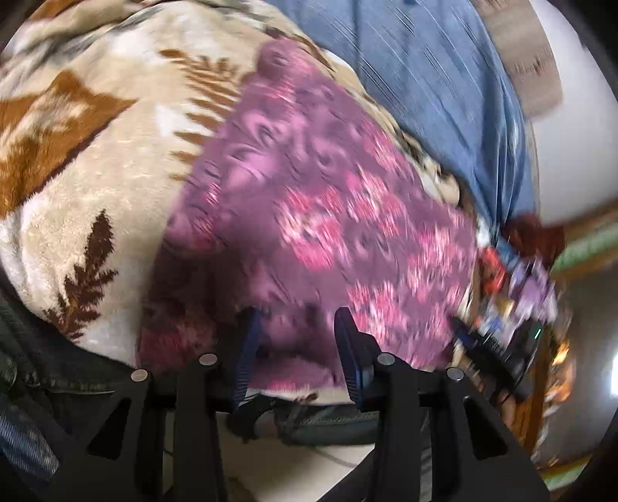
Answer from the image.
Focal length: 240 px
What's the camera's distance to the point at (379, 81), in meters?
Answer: 0.350 m, roughly.
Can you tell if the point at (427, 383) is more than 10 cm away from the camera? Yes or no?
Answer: no
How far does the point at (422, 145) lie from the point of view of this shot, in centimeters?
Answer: Looks like 44.4 cm.
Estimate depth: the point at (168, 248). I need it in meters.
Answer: Close to 0.113 m.
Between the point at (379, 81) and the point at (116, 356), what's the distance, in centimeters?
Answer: They're about 52.7 cm apart.
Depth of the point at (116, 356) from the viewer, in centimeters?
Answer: About 8.9 cm.
